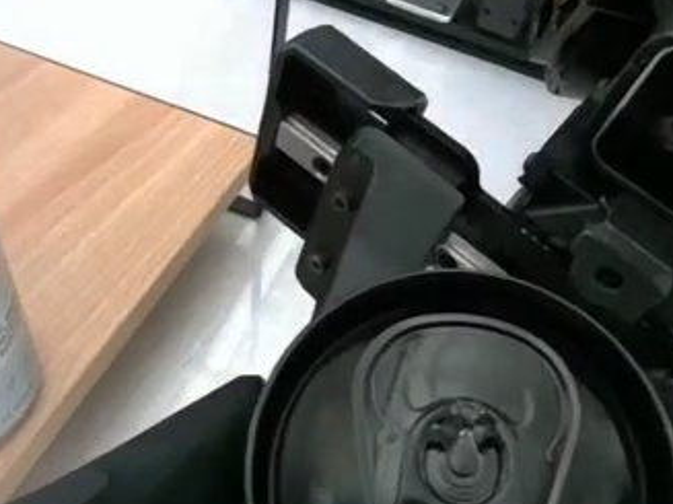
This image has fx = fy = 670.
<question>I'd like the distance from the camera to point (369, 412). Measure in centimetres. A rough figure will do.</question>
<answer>8 cm</answer>
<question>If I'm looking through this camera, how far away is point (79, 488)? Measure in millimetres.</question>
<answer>68 mm</answer>
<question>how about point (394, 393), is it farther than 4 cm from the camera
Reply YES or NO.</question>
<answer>YES</answer>
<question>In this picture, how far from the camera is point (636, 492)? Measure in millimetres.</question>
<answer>79 mm</answer>
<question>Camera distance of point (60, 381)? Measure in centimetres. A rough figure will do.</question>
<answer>22 cm</answer>
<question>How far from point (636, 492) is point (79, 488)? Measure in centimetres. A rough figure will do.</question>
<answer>6 cm</answer>
